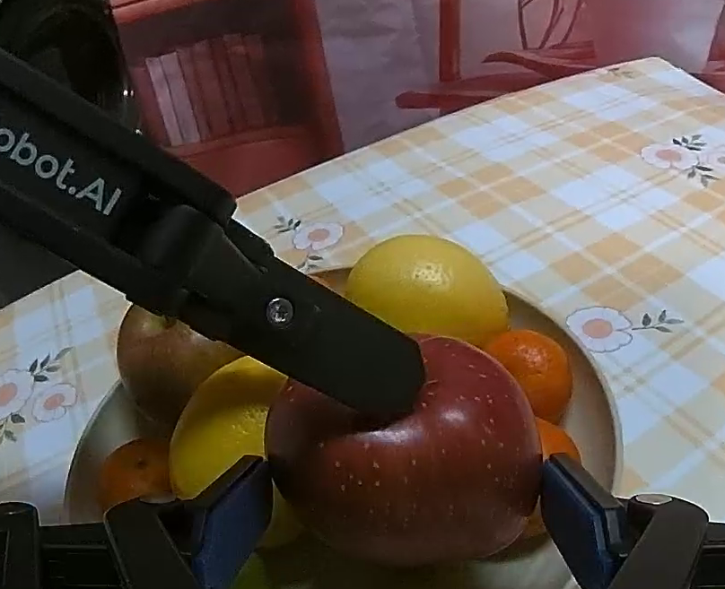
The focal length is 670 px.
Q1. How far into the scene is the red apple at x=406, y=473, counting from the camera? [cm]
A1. roughly 12.0cm

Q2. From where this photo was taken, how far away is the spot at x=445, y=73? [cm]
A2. roughly 61.8cm

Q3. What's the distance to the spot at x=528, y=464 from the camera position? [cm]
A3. roughly 12.8cm

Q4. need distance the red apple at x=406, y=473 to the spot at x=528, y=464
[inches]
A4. roughly 1.0in

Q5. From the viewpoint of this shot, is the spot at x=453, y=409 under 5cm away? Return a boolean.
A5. false

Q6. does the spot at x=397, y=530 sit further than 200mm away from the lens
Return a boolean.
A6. false

